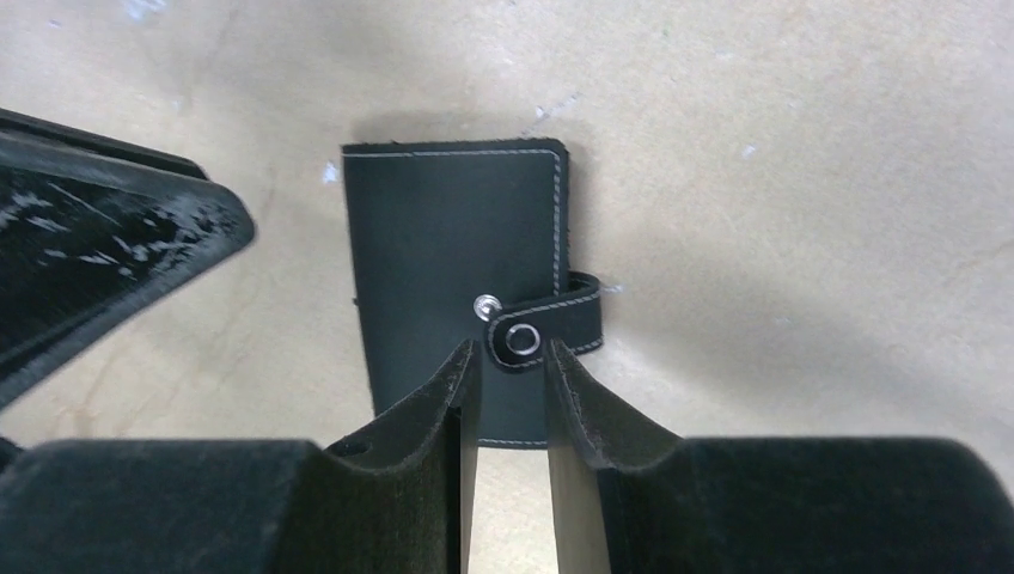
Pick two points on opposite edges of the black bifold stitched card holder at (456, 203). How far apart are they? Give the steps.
Actual span ≈ 10.1 cm
Opposite edges: (464, 143), (489, 445)
Span in pixels = √((489 − 464)² + (445 − 143)²) = 303 px
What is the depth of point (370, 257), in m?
0.173
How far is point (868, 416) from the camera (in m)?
0.171
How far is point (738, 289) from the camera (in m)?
0.166
